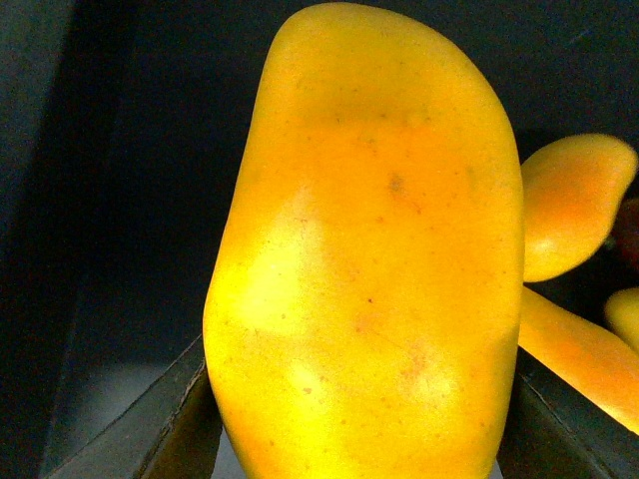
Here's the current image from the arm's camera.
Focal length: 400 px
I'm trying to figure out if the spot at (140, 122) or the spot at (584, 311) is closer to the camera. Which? the spot at (584, 311)
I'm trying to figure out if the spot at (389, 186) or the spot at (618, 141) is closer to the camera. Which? the spot at (389, 186)
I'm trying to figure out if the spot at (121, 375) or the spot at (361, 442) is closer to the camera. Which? the spot at (361, 442)
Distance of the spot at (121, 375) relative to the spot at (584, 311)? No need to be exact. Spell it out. twenty-nine centimetres
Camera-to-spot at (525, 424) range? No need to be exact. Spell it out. eight centimetres
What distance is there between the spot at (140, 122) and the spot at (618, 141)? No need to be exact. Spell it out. thirty-one centimetres
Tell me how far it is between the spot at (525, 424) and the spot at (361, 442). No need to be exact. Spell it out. three centimetres
